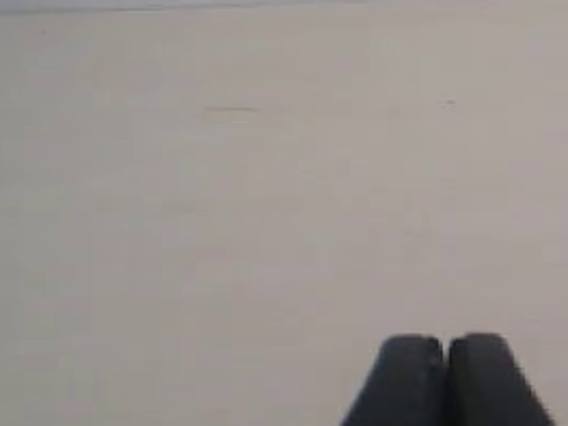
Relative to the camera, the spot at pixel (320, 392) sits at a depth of 0.396 m.
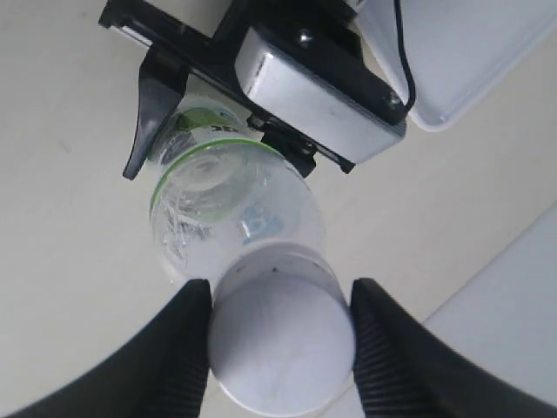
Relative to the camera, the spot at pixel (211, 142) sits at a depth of 0.172 m.
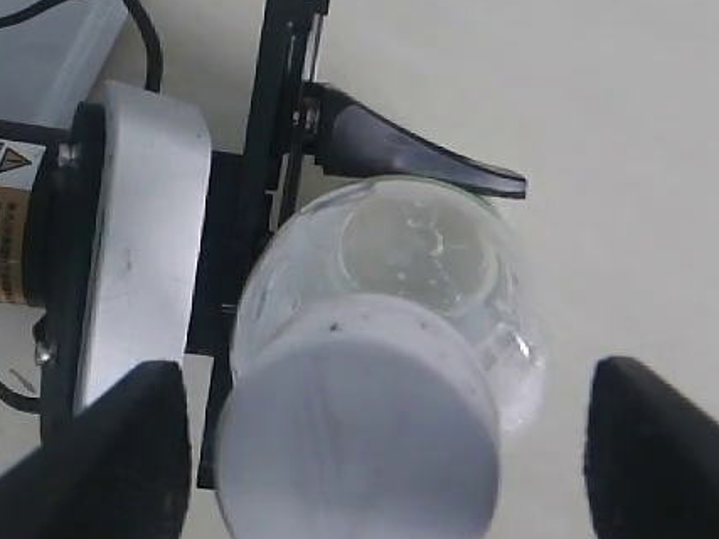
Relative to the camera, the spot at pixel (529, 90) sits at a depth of 0.329 m.
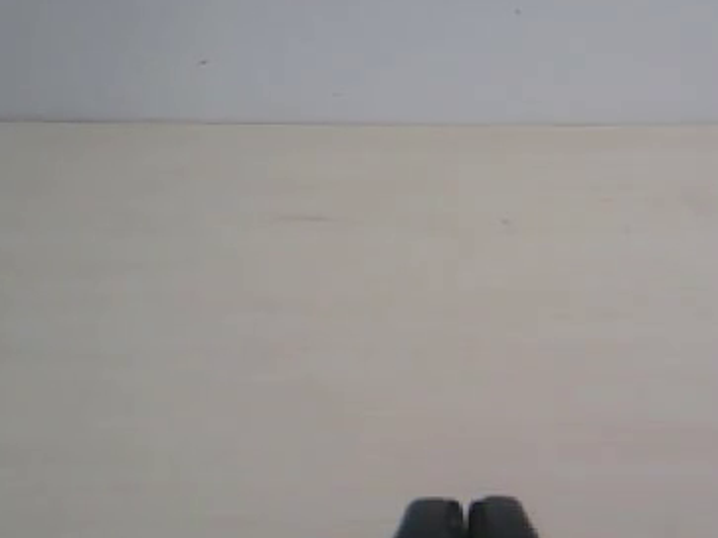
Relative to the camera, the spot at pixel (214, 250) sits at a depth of 0.533 m.
